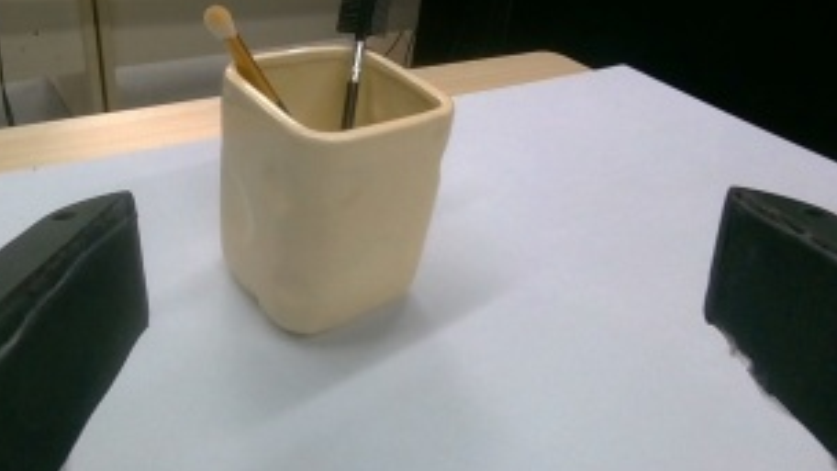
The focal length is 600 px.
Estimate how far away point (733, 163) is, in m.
0.497
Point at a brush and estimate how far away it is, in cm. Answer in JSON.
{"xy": [221, 28], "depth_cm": 24.9}
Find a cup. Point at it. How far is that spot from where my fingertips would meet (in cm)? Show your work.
Where the fingertips would meet: at (417, 213), depth: about 11.4 cm
Cup: at (329, 188), depth: about 22.9 cm
Ahead = object depth - fingertip depth = 22.9 - 11.4 = 11.5 cm
Right of the fingertips: about -2.4 cm
Down from the fingertips: about -0.2 cm
Straight-line distance = sqrt(ahead^2 + right^2 + down^2) = sqrt(11.5^2 + (-2.4)^2 + (-0.2)^2) = 11.7 cm
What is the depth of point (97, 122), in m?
0.461
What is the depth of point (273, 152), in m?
0.233
